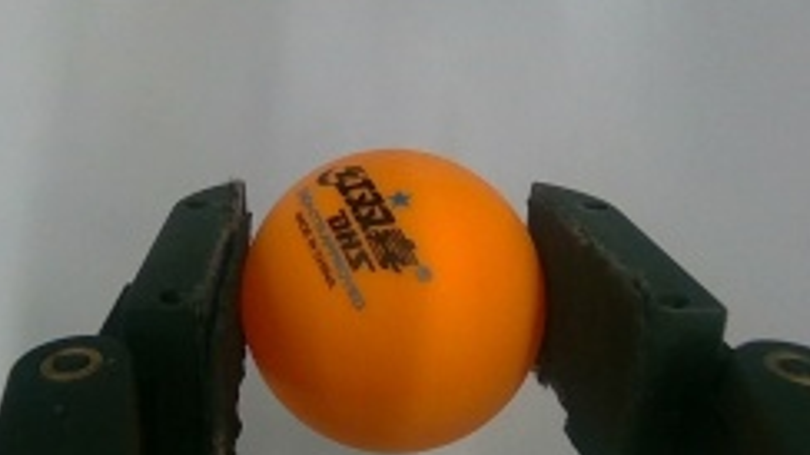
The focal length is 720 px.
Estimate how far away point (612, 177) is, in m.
0.18
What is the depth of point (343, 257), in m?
0.08
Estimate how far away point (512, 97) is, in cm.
18.5
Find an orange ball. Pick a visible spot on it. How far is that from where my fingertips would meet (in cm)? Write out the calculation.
Where the fingertips would meet: at (386, 244), depth ≈ 11.4 cm
Orange ball: at (390, 273), depth ≈ 7.5 cm
Ahead = object depth - fingertip depth = 7.5 - 11.4 = -3.9 cm
Right of the fingertips ≈ -0.3 cm
Down from the fingertips ≈ 0.1 cm
Straight-line distance = √(ahead² + right² + down²) = √((-3.9)² + (-0.3)² + 0.1²) = 3.9 cm
